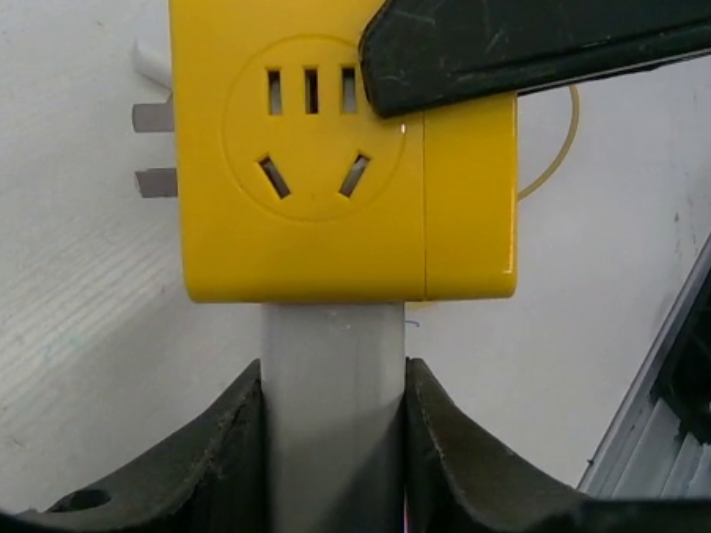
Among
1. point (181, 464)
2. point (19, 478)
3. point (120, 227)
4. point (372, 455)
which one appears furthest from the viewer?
point (120, 227)

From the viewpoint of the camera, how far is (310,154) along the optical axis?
102mm

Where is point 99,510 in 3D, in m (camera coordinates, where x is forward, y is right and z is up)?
(0.068, -0.028, -0.027)

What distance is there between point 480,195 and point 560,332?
0.908 ft

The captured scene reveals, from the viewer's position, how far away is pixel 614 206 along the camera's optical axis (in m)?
0.410

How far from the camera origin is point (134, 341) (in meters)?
0.249

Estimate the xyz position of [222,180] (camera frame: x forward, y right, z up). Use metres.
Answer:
(0.103, -0.022, 0.014)

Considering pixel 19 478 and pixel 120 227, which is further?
pixel 120 227

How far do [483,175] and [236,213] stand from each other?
42 mm

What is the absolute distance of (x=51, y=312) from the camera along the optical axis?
0.239m

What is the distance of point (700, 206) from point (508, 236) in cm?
43.3

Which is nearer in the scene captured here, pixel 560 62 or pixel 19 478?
pixel 560 62

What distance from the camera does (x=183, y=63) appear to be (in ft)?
0.336

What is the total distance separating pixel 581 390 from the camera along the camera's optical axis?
348mm

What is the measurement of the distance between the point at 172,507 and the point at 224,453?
0.071ft

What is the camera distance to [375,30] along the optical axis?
94 millimetres

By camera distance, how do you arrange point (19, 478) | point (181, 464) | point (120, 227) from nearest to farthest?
point (181, 464), point (19, 478), point (120, 227)

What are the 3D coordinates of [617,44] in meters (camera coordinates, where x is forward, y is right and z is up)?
(0.089, 0.039, 0.033)

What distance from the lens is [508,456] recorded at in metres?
0.088

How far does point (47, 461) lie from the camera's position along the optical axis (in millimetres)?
223

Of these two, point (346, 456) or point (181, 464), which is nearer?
point (181, 464)

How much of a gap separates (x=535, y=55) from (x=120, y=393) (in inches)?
8.16

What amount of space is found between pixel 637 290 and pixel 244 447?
14.10 inches
